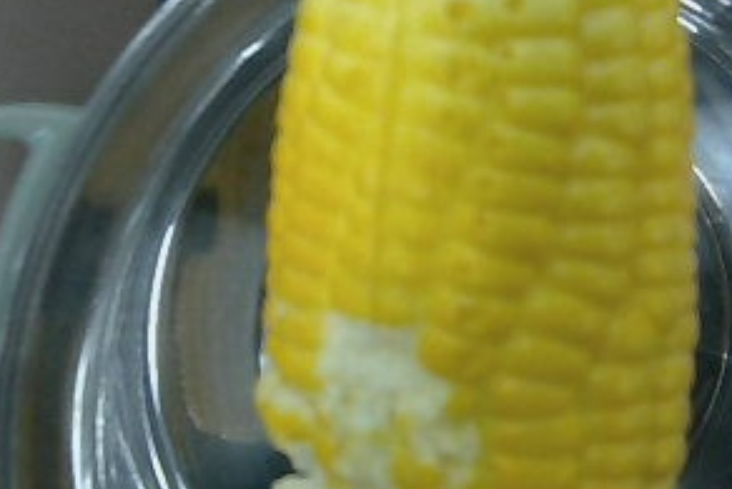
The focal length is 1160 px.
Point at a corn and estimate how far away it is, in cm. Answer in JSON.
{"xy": [475, 392], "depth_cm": 11.0}
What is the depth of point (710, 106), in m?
0.290
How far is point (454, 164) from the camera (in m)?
0.105
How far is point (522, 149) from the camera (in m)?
0.102
